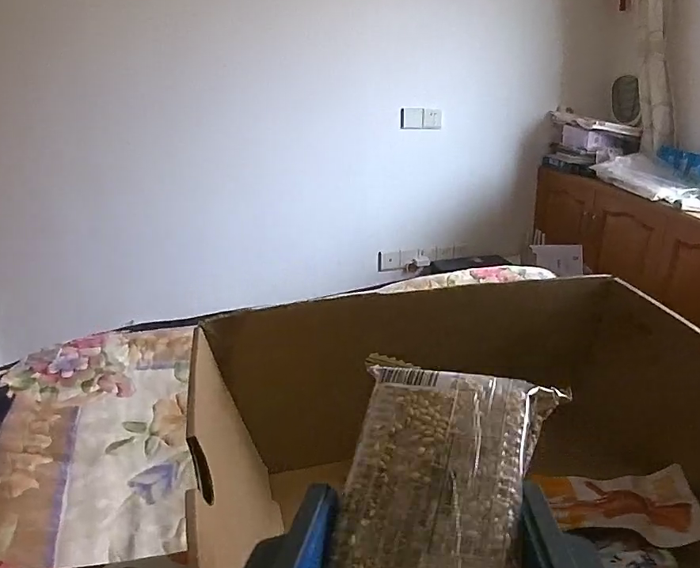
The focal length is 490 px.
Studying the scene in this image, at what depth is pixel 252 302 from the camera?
1962 millimetres

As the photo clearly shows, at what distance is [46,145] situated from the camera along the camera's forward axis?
1.51 m

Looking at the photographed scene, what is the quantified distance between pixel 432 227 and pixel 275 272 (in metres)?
0.69

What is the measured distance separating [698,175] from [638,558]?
5.893ft

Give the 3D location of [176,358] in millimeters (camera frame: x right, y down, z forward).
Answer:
(-381, 148, 1005)

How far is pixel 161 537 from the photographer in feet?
1.81

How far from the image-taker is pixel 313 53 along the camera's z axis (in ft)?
5.50

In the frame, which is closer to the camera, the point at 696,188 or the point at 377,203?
the point at 696,188

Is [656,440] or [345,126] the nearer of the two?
[656,440]

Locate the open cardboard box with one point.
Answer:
(241, 432)

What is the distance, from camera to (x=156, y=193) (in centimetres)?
170.5

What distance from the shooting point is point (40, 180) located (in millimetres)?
1543

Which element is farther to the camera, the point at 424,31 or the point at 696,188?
the point at 424,31

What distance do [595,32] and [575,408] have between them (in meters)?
2.21

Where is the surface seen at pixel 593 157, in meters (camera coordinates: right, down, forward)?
(0.969, -0.563, 1.784)

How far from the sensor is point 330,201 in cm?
190.3

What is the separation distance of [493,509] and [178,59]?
1.82 metres

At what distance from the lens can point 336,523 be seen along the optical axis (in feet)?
0.33

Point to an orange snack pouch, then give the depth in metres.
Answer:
(628, 508), 0.243 metres
